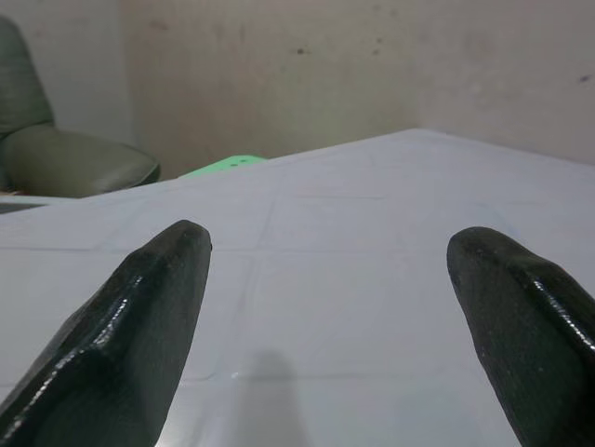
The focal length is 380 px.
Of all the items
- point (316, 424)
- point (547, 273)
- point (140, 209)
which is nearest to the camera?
point (547, 273)

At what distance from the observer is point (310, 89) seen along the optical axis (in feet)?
2.96

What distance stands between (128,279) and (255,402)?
0.12 m

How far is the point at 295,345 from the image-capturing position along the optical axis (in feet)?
0.64

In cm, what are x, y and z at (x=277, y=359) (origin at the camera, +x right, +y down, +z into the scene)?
(-1.0, 7.1, 18.7)

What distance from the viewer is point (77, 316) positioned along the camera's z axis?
6.2 cm

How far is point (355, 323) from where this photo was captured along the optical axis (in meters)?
0.21

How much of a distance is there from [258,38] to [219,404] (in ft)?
3.16

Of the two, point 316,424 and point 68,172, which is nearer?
point 316,424

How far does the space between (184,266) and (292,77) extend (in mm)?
914

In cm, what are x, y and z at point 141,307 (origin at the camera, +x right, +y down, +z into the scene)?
(-2.6, 1.5, 6.3)

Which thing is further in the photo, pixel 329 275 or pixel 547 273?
pixel 329 275

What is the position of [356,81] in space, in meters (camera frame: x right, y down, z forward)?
(0.133, -0.303, 0.843)

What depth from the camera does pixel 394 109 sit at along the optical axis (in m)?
0.82

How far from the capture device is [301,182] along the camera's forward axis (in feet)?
1.37

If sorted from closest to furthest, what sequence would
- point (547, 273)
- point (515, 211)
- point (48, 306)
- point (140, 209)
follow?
point (547, 273)
point (48, 306)
point (140, 209)
point (515, 211)

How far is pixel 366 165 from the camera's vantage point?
19.46 inches

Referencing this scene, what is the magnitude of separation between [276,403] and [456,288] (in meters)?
0.10

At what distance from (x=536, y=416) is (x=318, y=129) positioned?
0.88 m

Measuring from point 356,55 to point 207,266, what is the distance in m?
0.83

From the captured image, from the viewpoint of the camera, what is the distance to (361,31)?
822 mm

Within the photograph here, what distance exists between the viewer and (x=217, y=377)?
17.5 cm

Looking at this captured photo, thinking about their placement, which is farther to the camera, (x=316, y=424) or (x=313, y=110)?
(x=313, y=110)
